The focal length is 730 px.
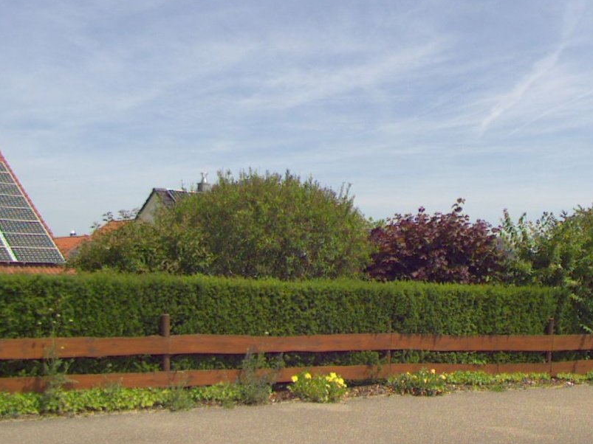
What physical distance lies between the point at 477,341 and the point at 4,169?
2057 centimetres

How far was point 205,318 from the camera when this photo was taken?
8.17 meters

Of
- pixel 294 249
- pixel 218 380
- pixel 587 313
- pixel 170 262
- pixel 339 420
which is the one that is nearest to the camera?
pixel 339 420

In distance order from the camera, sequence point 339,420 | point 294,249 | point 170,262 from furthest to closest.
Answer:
point 294,249
point 170,262
point 339,420

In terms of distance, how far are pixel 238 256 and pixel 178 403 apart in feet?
8.60

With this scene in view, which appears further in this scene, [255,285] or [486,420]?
[255,285]

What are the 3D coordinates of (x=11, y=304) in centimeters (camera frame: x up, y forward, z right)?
(-79, 727, -279)

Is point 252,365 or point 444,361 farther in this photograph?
point 444,361

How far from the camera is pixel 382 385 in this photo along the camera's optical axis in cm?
892

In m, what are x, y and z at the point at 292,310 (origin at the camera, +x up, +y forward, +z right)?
(-1.02, 8.66, -0.04)

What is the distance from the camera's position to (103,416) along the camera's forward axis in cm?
690

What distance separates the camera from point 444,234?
40.1ft

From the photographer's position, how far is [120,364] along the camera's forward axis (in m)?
7.73

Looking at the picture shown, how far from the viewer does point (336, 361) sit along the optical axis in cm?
883

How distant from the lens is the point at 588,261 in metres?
11.8

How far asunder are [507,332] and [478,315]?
62cm

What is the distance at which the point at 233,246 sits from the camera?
9936mm

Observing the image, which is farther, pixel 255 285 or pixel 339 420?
pixel 255 285

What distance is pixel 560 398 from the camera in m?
8.67

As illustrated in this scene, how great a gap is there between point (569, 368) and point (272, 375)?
16.7 feet

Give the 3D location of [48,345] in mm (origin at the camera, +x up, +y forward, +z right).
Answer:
(-1174, 7216, -2434)

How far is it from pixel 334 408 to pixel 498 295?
3.77 meters

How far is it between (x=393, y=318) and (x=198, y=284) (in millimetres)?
2783
